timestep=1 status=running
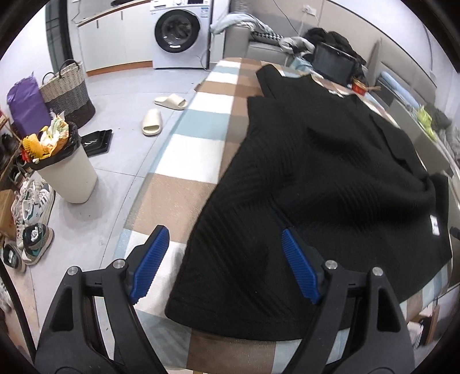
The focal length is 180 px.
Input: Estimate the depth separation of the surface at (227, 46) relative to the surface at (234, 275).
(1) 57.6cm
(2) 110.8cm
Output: (2) 110.8cm
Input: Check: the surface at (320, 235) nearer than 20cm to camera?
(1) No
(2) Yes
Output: (2) Yes
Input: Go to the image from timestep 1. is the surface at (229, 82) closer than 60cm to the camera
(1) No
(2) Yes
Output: (2) Yes
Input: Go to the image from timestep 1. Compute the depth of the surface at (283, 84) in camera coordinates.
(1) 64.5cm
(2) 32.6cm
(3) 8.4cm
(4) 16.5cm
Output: (2) 32.6cm
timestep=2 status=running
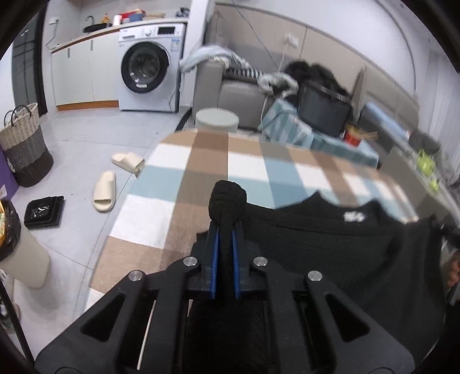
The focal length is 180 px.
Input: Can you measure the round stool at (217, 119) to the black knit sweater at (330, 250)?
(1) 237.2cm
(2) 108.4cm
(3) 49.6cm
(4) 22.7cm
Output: (2) 108.4cm
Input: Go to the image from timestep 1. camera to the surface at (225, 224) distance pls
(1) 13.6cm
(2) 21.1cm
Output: (1) 13.6cm
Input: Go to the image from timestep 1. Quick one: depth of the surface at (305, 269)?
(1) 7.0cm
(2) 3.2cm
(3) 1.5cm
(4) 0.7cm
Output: (1) 7.0cm
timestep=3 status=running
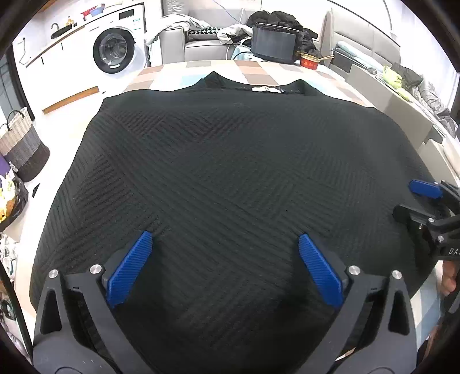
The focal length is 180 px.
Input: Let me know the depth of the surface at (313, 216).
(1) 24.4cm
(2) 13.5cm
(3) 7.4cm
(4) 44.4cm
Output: (2) 13.5cm
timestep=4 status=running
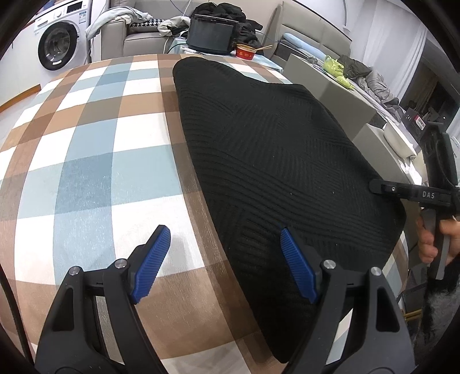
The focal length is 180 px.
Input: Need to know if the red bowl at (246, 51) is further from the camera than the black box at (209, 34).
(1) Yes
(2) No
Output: (1) Yes
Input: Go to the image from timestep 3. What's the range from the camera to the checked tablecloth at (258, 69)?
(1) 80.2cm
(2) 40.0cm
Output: (2) 40.0cm
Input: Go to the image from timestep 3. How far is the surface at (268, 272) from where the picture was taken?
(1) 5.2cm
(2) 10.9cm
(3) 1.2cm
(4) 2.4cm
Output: (2) 10.9cm
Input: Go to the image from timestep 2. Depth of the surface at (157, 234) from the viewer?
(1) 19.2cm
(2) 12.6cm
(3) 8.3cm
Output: (1) 19.2cm
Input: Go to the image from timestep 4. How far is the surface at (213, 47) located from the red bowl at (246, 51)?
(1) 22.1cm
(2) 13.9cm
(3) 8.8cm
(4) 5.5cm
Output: (1) 22.1cm
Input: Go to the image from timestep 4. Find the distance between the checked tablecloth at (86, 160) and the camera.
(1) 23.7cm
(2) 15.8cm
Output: (2) 15.8cm
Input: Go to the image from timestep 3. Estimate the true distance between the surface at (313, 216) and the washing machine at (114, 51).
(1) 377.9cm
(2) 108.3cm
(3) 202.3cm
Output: (3) 202.3cm
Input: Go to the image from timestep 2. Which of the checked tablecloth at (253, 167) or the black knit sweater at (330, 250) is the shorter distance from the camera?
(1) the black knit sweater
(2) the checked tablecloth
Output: (1) the black knit sweater
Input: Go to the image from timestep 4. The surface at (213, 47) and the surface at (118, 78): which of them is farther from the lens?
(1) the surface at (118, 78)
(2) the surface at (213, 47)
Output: (2) the surface at (213, 47)
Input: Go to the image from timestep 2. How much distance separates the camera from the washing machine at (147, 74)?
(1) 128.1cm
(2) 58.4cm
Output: (1) 128.1cm
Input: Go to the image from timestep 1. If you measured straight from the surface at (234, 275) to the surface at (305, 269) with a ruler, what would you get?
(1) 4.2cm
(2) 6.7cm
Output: (2) 6.7cm
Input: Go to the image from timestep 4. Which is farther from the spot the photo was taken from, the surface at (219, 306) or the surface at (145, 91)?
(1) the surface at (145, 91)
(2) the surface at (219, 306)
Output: (1) the surface at (145, 91)
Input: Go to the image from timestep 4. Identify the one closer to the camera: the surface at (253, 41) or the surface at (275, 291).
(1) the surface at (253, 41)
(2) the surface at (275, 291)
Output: (2) the surface at (275, 291)
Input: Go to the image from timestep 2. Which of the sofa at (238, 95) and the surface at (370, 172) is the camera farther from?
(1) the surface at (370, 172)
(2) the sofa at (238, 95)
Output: (2) the sofa at (238, 95)
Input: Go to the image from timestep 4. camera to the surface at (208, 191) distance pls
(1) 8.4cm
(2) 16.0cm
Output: (2) 16.0cm
